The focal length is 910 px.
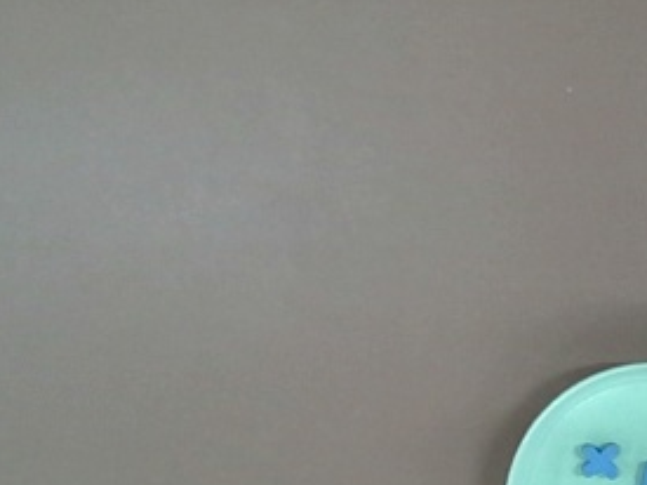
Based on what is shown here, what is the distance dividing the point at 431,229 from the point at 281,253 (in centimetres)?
10.5

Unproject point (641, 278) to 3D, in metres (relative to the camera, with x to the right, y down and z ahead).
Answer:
(0.220, 0.025, 0.610)

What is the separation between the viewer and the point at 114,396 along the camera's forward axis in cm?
66.2

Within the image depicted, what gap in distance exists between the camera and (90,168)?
66.4 cm

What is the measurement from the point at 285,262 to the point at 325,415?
110mm

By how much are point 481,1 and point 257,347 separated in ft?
0.936

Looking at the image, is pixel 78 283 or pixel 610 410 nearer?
pixel 610 410

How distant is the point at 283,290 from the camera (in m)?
0.645

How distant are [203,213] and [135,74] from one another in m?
0.106

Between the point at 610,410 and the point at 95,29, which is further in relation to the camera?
the point at 95,29

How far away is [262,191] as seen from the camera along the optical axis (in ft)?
2.123

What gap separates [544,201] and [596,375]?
127 mm

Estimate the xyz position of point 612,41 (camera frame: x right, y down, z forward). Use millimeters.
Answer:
(200, -140, 613)

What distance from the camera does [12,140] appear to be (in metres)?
0.672

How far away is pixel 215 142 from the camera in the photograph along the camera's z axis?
0.652 m

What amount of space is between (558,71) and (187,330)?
314mm

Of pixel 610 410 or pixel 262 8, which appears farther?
pixel 262 8

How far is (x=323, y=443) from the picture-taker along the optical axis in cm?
64.1

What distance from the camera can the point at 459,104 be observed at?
62.8 cm

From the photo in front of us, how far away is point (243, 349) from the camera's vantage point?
649 mm

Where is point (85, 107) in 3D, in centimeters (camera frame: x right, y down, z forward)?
(-16.0, -9.3, 66.5)
